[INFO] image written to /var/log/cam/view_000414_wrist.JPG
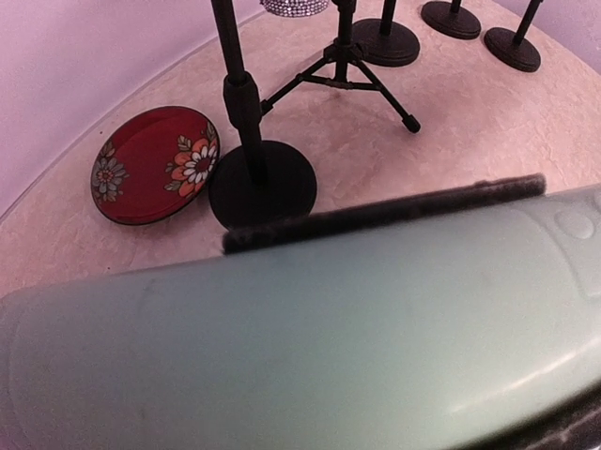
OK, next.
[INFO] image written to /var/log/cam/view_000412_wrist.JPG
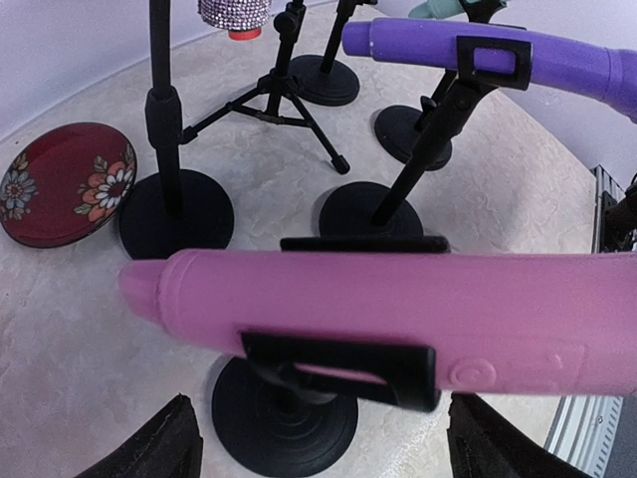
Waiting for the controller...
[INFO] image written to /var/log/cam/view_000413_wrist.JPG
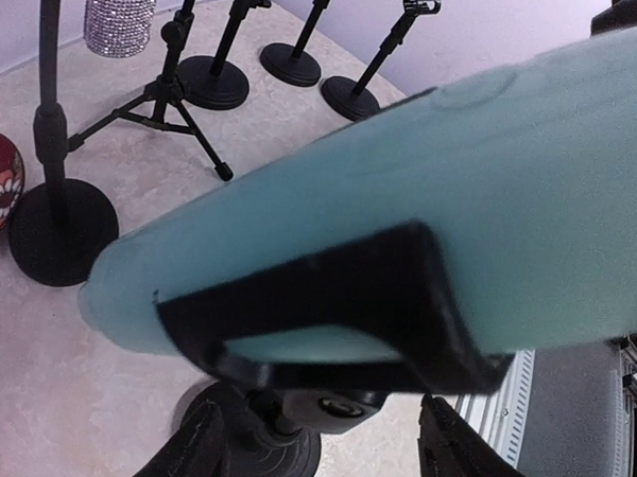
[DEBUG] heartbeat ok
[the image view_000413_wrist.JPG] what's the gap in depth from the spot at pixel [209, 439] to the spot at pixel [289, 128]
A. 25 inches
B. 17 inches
B.
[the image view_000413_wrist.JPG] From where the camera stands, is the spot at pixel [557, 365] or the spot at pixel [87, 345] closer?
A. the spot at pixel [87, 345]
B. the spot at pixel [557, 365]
A.
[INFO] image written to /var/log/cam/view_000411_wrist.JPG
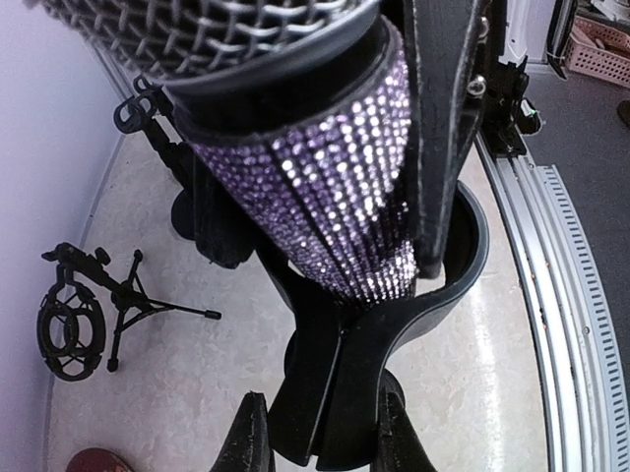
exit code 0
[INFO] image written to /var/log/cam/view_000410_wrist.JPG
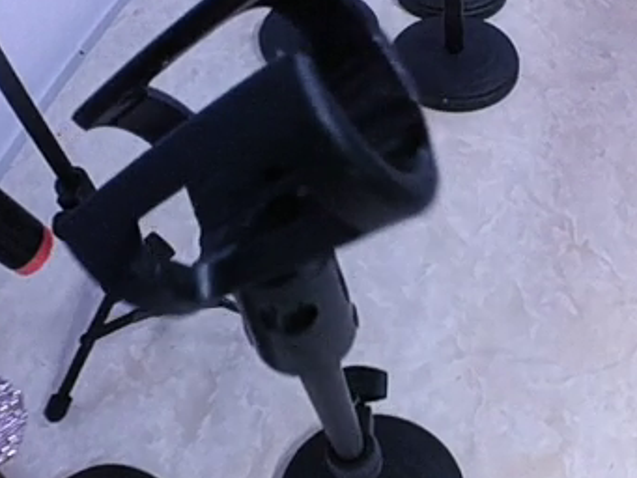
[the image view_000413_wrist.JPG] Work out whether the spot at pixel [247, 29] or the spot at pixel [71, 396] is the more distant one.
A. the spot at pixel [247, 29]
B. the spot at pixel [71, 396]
A.
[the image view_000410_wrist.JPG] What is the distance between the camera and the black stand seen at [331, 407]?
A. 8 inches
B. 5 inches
A.
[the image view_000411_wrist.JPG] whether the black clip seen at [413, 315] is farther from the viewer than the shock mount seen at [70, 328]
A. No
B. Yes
A.
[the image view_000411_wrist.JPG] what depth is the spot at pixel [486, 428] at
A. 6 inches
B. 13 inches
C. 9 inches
B.
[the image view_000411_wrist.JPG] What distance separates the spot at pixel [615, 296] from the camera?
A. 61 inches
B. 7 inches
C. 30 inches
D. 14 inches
D.
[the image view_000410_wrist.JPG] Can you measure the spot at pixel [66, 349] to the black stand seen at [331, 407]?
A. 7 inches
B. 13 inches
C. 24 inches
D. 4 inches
B.
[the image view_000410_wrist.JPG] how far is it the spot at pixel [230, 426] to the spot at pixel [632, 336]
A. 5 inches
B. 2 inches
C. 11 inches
C.
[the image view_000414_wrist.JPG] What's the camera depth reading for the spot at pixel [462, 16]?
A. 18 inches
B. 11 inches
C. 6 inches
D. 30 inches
A.
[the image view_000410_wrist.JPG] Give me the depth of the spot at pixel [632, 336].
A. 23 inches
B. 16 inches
B.
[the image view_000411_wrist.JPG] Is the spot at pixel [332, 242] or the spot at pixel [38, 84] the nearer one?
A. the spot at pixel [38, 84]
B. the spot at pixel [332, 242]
B.
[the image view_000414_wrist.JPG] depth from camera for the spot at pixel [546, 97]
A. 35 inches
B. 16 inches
B.
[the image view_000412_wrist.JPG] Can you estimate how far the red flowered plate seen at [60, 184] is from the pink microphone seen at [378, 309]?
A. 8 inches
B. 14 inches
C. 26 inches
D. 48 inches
B.
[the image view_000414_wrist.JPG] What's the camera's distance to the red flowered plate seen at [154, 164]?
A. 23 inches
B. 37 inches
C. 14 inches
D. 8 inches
C.
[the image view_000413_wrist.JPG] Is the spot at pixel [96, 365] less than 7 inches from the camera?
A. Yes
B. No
B.
